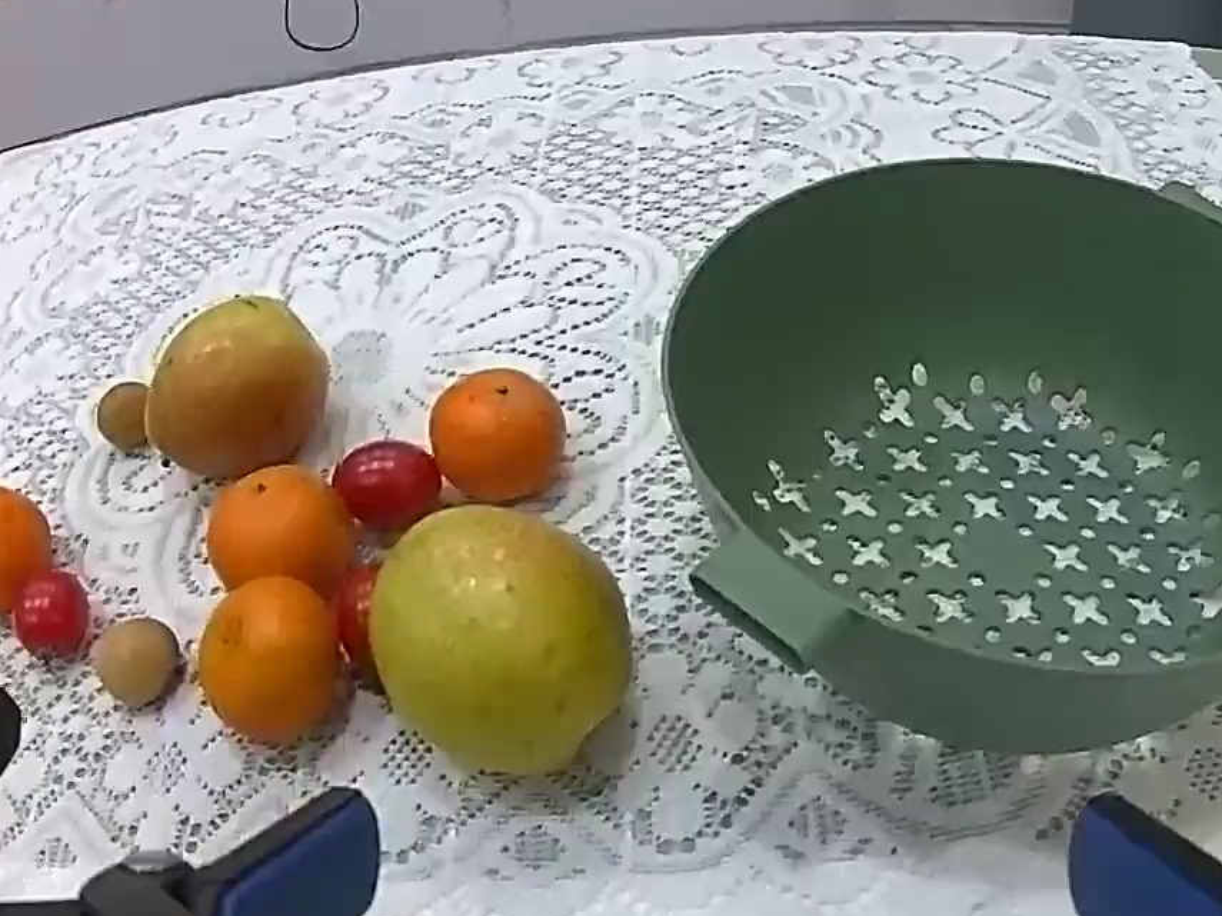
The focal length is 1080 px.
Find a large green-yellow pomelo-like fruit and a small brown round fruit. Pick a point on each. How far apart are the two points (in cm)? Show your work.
Large green-yellow pomelo-like fruit: at (500, 633), depth ≈ 24.7 cm
Small brown round fruit: at (136, 659), depth ≈ 29.1 cm
Offset across the image ≈ 12.8 cm
Depth offset = 29.1 − 24.7 = 4.4 cm
Total distance = √(offset across the image² + depth offset²) = √(12.8² + 4.4²) = 13.5 cm
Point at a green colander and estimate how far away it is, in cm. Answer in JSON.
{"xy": [1032, 453], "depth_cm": 35.6}
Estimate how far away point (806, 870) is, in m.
0.263
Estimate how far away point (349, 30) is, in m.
1.506
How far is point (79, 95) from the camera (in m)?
1.512
